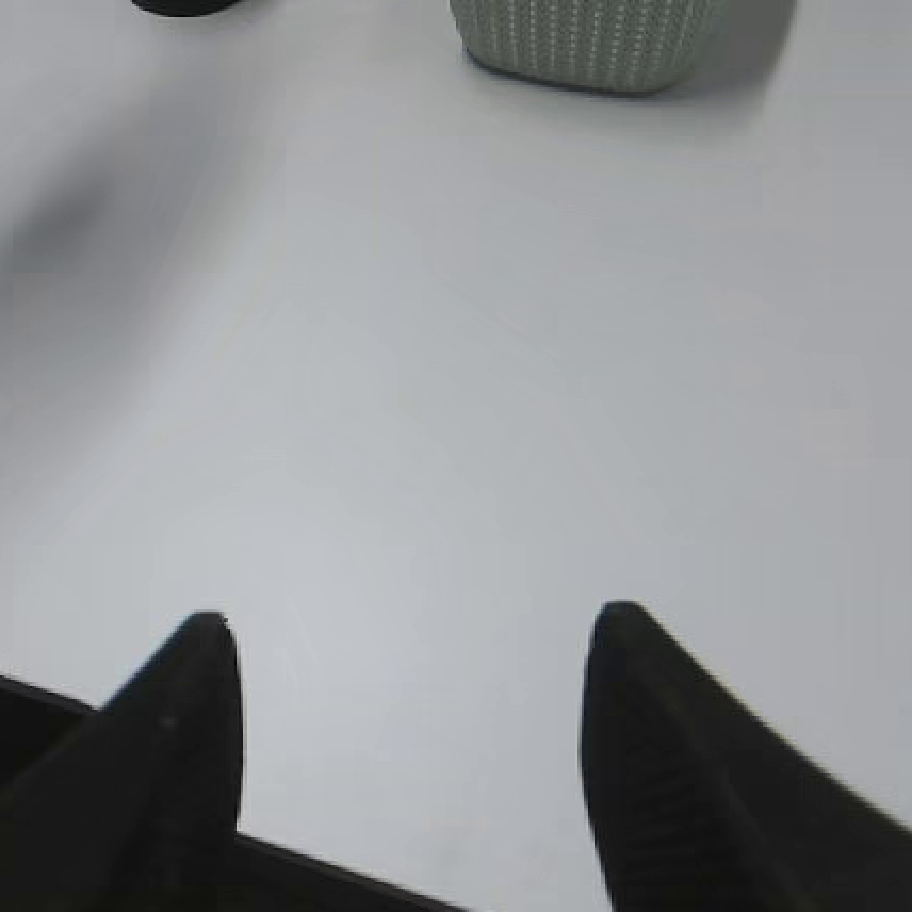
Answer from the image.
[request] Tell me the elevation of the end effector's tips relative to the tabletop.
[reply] The tips are 21.9cm up.
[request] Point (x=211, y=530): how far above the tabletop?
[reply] It's 0.0cm up.
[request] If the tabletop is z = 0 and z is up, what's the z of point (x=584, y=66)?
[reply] It's 1.8cm up.
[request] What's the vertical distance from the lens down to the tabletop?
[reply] It's 33.3cm up.
